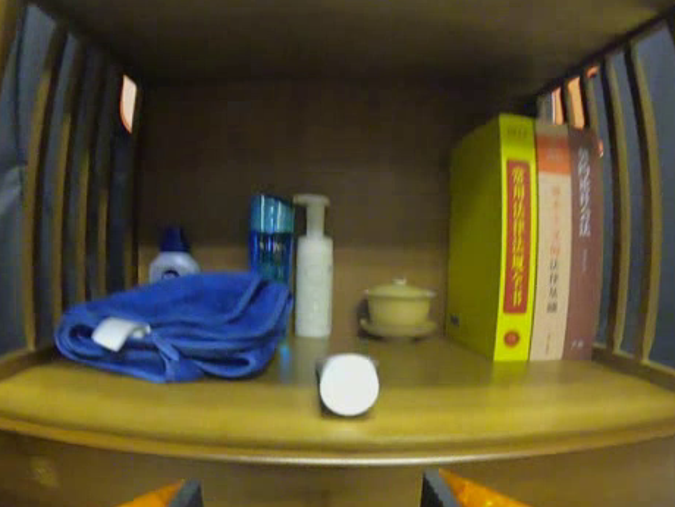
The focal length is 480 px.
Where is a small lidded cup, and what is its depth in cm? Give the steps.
Pixel: (398, 307)
Endpoints: (360, 310), (433, 310)
Size in the image = 433 - 360 = 73 px
Actual size ≈ 8.6 cm
Depth = focal length × actual size / size in the image = 480 × 8.6 / 73 = 56.5 cm
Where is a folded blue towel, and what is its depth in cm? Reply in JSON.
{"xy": [178, 325], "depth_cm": 37.8}
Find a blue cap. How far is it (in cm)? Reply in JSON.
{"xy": [173, 240], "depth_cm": 58.6}
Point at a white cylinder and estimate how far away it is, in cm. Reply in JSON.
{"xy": [348, 384], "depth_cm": 29.2}
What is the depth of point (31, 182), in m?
0.354
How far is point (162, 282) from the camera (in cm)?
45.0
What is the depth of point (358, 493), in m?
0.250
